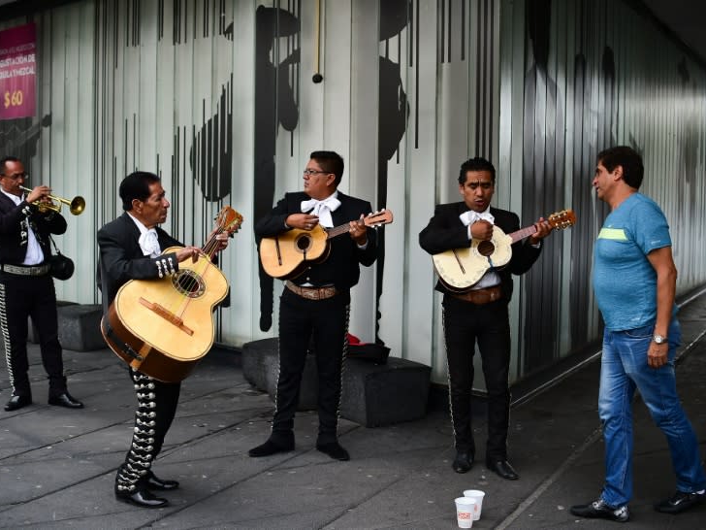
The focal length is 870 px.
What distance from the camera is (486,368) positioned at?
16.6ft

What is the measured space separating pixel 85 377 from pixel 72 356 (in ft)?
3.19

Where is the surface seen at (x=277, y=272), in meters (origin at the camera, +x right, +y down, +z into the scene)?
(-0.45, 0.04, 5.13)

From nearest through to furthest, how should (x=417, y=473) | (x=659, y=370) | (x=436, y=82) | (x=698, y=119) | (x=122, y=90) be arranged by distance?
(x=659, y=370), (x=417, y=473), (x=436, y=82), (x=122, y=90), (x=698, y=119)

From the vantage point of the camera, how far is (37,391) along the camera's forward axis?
6.93 m

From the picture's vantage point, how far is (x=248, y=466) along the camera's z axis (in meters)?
5.06

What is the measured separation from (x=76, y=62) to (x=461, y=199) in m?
5.27

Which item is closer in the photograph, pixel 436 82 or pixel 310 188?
pixel 310 188

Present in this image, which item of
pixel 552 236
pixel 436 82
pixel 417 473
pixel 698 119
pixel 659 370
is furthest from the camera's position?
pixel 698 119

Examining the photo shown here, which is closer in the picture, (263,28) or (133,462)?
(133,462)

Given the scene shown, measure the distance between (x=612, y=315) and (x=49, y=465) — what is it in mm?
3261

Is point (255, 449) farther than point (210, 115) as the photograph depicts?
No

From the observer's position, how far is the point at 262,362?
6841 mm

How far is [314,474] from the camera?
4.94 m

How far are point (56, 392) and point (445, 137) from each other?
3440mm

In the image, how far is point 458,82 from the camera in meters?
6.16

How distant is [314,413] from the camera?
248 inches

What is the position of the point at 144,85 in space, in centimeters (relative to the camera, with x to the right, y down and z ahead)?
(-209, -180, 869)

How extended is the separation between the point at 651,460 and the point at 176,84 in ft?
18.1

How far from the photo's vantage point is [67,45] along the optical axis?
9.59 metres

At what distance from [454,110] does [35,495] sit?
3.72 meters

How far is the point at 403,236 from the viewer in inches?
259

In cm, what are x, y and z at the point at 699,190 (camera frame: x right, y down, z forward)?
(569, -122, 1424)
